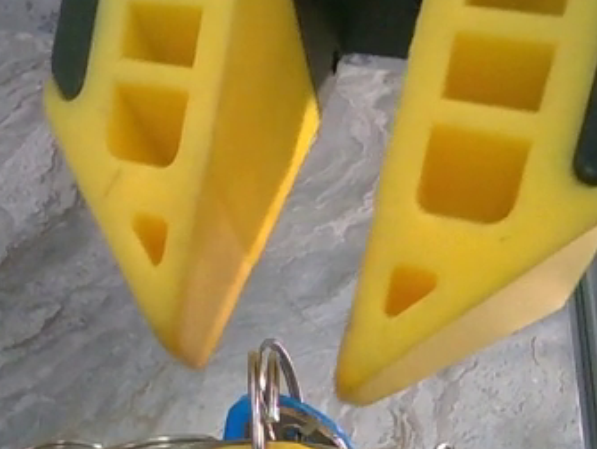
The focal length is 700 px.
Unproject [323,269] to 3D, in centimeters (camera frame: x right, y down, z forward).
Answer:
(1.4, 2.7, 41.2)

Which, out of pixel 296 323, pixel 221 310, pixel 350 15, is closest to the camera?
pixel 221 310

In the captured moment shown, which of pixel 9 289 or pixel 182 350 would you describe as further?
pixel 9 289

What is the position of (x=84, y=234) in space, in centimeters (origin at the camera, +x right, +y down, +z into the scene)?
(-13.5, 0.6, 43.1)

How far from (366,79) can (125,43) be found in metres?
0.55

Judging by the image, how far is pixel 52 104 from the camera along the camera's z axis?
0.299 ft

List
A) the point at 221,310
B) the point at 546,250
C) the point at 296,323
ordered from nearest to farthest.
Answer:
the point at 546,250
the point at 221,310
the point at 296,323

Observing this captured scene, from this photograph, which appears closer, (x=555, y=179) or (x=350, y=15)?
(x=555, y=179)

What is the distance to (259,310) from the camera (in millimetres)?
382

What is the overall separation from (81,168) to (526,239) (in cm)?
5.5

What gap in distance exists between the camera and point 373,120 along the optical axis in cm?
55.9

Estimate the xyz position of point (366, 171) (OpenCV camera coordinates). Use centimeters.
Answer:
(4.7, -3.7, 49.7)

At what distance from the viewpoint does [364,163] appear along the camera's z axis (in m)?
0.51

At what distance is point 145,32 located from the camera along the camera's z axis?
0.306 feet

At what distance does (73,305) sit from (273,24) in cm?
31.1

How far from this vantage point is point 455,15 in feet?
0.26

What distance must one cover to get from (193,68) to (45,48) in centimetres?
63.5

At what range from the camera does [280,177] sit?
0.387ft

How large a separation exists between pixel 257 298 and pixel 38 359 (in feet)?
0.40

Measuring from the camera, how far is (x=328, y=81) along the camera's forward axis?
140 millimetres

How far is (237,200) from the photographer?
99mm

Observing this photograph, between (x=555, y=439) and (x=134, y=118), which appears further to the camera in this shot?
(x=555, y=439)
